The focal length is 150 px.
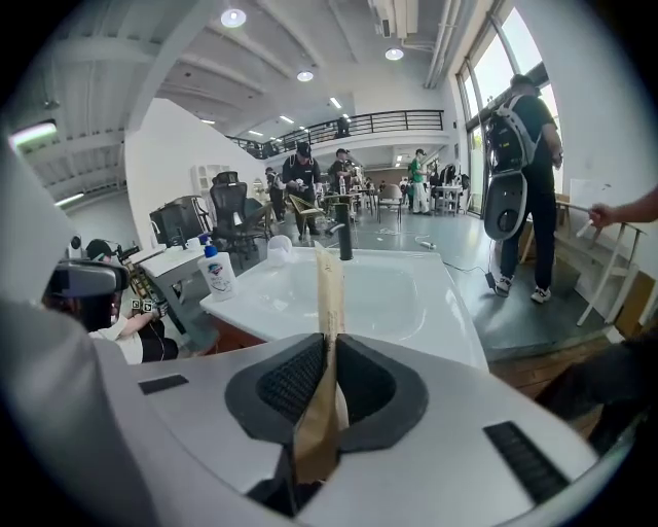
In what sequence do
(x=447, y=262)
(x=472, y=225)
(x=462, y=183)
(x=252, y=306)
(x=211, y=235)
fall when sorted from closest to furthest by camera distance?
1. (x=252, y=306)
2. (x=447, y=262)
3. (x=211, y=235)
4. (x=472, y=225)
5. (x=462, y=183)

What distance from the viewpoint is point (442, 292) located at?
0.953 feet

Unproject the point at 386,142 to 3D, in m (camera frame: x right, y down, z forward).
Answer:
(1.832, -3.881, 4.327)

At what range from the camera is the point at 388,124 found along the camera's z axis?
4042mm

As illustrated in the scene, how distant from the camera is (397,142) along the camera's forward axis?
420.9cm

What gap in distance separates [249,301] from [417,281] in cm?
40.2

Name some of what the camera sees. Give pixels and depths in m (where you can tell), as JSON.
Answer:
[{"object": "long flat brown paper packet", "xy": [327, 293]}, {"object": "blue pump", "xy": [216, 274], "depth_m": 0.317}]

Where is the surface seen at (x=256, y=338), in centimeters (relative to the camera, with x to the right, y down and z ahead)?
(-14.4, 15.3, 26.6)

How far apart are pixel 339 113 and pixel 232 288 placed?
21.243 feet

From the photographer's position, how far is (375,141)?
14.466 ft

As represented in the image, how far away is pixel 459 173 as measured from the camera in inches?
121.79

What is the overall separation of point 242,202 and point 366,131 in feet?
16.388

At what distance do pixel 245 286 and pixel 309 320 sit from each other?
9.31 inches

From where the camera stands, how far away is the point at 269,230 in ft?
6.041

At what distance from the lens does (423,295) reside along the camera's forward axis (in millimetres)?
295

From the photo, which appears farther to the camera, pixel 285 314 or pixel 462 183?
pixel 462 183

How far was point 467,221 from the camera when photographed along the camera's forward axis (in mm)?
2628

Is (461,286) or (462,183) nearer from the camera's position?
(461,286)
